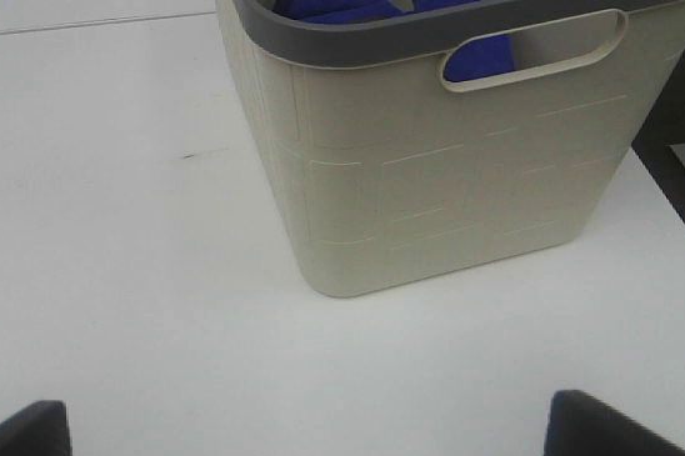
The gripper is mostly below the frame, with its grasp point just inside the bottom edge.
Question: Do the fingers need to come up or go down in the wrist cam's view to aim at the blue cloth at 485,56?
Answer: Camera frame says up.

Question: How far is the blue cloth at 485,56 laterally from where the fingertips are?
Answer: 14.6 centimeters to the right.

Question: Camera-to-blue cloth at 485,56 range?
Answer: Looks like 47.6 centimeters.

